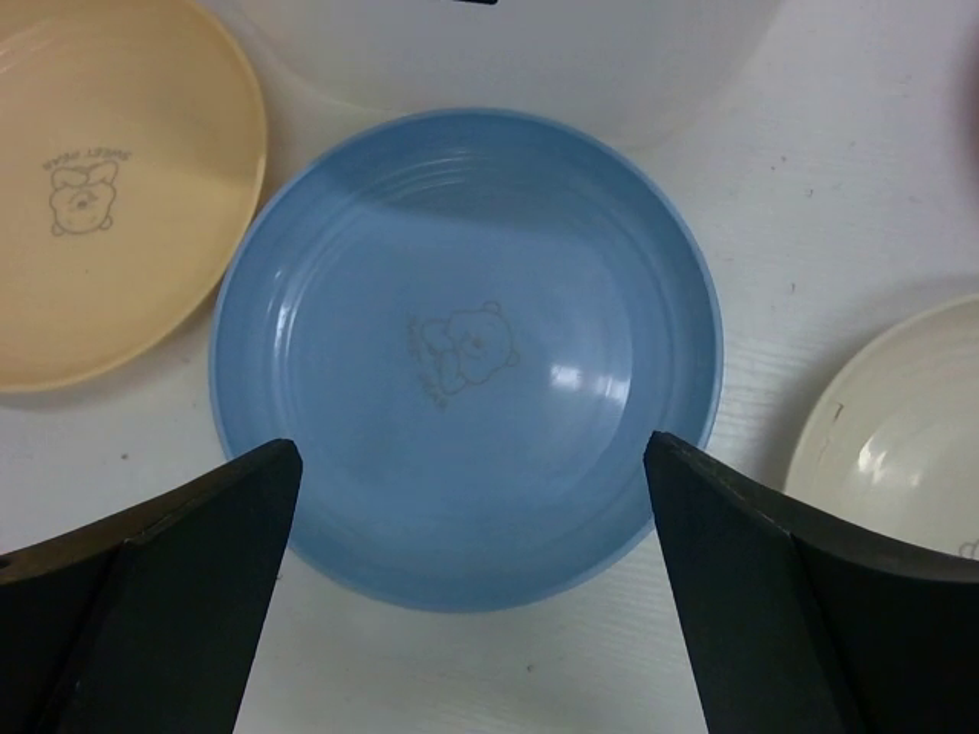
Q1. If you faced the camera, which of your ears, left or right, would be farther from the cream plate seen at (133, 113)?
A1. left

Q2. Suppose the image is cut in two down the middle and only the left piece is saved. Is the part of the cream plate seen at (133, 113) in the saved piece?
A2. yes

